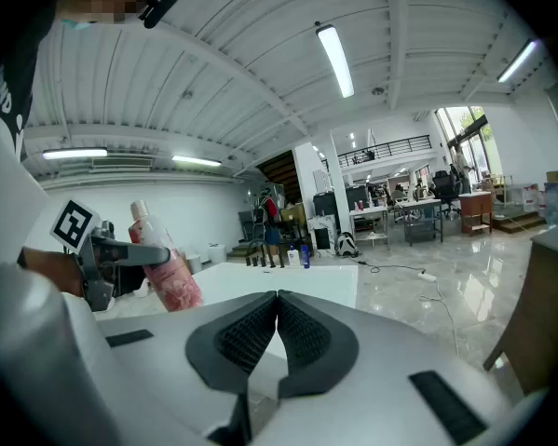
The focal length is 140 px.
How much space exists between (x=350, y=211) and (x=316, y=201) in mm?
888

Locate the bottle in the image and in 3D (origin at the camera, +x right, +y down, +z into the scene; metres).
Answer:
[168, 263], at (-0.176, 0.065, 0.187)

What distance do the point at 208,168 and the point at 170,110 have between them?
7.925 ft

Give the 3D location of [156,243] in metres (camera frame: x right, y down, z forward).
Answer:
(-0.195, 0.034, 0.183)

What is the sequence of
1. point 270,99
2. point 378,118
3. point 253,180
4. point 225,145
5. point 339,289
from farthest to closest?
point 253,180 → point 225,145 → point 378,118 → point 270,99 → point 339,289

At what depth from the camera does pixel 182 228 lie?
3.422 metres

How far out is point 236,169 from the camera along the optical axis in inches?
166.90

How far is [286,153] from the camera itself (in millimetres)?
3763

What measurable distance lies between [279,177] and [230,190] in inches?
70.96

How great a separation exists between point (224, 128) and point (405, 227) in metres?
4.152

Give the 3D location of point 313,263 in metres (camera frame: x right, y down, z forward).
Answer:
(0.662, 0.775, 2.624)

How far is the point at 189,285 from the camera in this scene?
0.204 meters

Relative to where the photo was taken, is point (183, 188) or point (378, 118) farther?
point (183, 188)

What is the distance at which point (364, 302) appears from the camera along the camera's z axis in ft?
3.987

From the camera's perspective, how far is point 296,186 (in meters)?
4.786

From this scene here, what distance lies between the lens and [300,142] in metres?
3.097

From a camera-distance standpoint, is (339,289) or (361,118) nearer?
(339,289)

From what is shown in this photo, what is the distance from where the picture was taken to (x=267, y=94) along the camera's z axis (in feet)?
5.222
